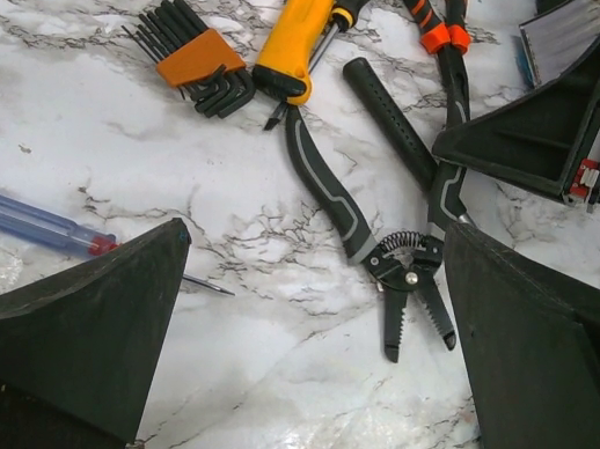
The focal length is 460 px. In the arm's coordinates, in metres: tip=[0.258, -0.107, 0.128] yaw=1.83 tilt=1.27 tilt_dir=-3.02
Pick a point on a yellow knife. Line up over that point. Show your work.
Yellow knife: pixel (300, 23)
Spot straight below the gripper: (241, 281)
Gap right in the image ≈ 0.019 m
Gap up in the image ≈ 0.159 m
Image right, in the arm's axes = (cos(yaw), sin(yaw)) = (cos(1.83), sin(1.83)) = (-0.256, 0.967)
Image up, in the arm's axes = (-sin(yaw), cos(yaw)) = (-0.967, -0.256)
Move = gap right × image right + gap up × image up = 0.019 × (-0.256, 0.967) + 0.159 × (-0.967, -0.256) = (-0.159, -0.022) m
Goal = tip + move = (0.258, -0.107) + (-0.159, -0.022) = (0.099, -0.129) m
Distance to move = √((-0.159)² + (-0.022)²) = 0.161 m
Lined up already (within 0.02 m)? 0.161 ≥ 0.02, so no
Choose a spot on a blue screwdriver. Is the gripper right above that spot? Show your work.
Blue screwdriver: pixel (33, 222)
Spot straight below the gripper: (241, 281)
Gap right in the image ≈ -0.101 m
Gap up in the image ≈ 0.018 m
Image right, in the arm's axes = (cos(yaw), sin(yaw)) = (cos(1.83), sin(1.83)) = (-0.256, 0.967)
Image up, in the arm's axes = (-sin(yaw), cos(yaw)) = (-0.967, -0.256)
Move = gap right × image right + gap up × image up = -0.101 × (-0.256, 0.967) + 0.018 × (-0.967, -0.256) = (0.008, -0.102) m
Goal = tip + move = (0.258, -0.107) + (0.008, -0.102) = (0.266, -0.209) m
Distance to move = √(0.008² + (-0.102)²) = 0.102 m
Lined up (within 0.02 m)? 0.102 ≥ 0.02, so no
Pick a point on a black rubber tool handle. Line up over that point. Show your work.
Black rubber tool handle: pixel (392, 120)
Spot straight below the gripper: (241, 281)
Gap right in the image ≈ 0.089 m
Gap up in the image ≈ 0.109 m
Image right, in the arm's axes = (cos(yaw), sin(yaw)) = (cos(1.83), sin(1.83)) = (-0.256, 0.967)
Image up, in the arm's axes = (-sin(yaw), cos(yaw)) = (-0.967, -0.256)
Move = gap right × image right + gap up × image up = 0.089 × (-0.256, 0.967) + 0.109 × (-0.967, -0.256) = (-0.128, 0.058) m
Goal = tip + move = (0.258, -0.107) + (-0.128, 0.058) = (0.130, -0.049) m
Distance to move = √((-0.128)² + 0.058²) = 0.141 m
Lined up already (within 0.02 m)? 0.141 ≥ 0.02, so no
